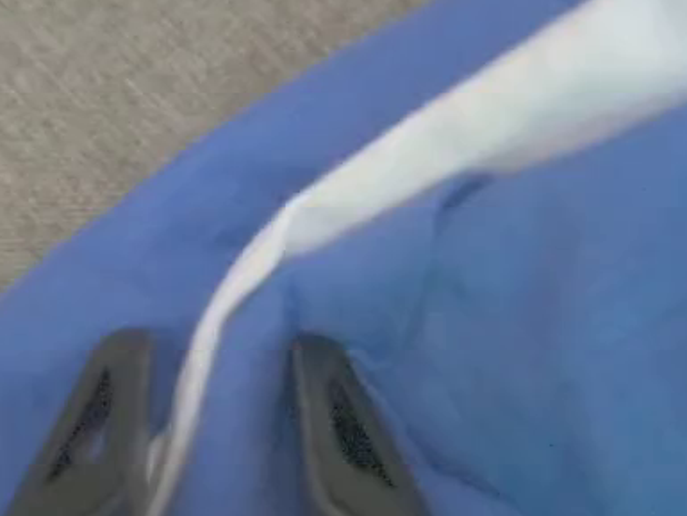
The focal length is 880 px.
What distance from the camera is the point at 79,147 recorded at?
117 mm

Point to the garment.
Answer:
(648, 225)

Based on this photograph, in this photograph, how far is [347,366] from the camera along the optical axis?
96mm

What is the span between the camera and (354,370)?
98 mm

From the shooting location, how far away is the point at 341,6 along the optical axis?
121 millimetres

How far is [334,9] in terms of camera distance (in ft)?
0.398

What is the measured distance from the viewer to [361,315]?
0.338ft

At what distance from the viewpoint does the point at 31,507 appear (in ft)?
0.235
